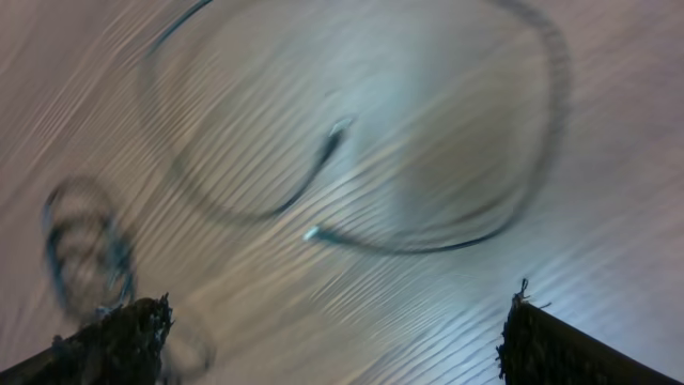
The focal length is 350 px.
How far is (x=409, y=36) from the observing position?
27.4cm

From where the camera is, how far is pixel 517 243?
0.289m

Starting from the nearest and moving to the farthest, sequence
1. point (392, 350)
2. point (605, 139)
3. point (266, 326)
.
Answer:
point (605, 139) < point (392, 350) < point (266, 326)

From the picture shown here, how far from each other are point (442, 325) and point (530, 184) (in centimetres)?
14.6

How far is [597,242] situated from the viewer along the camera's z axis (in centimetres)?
27.6

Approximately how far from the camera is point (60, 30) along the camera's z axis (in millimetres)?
332

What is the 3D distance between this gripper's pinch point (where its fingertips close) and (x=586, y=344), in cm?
5.6

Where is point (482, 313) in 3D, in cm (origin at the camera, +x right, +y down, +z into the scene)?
(12.8, 10.9, 30.6)

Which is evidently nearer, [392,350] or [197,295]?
[392,350]

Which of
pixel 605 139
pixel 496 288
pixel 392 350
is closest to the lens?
pixel 605 139

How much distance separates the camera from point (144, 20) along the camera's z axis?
0.314m

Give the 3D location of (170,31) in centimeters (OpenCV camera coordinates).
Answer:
(-15.2, -14.4, 31.1)

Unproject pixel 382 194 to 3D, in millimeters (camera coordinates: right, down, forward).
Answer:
(38, 3, 303)

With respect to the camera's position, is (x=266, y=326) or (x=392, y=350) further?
(x=266, y=326)

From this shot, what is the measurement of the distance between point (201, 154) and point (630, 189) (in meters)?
0.363

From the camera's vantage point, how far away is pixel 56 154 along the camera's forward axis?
36.2 centimetres

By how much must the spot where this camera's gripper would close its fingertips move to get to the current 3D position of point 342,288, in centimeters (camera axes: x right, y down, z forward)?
(0.4, 5.7, 23.3)

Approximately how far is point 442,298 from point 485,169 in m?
0.121

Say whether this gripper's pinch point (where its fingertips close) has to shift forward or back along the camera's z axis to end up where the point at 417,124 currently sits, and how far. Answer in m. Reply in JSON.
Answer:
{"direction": "forward", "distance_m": 0.191}

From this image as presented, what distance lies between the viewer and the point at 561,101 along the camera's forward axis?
0.262 m

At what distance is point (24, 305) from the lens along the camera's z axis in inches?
16.25

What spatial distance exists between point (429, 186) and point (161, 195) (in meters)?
0.259

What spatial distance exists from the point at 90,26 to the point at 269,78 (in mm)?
186

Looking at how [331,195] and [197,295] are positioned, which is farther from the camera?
[197,295]

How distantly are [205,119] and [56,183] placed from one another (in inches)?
7.68

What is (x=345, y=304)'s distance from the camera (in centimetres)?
33.1

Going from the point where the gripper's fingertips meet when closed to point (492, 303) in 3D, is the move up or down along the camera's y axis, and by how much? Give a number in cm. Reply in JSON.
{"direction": "down", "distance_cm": 6.4}
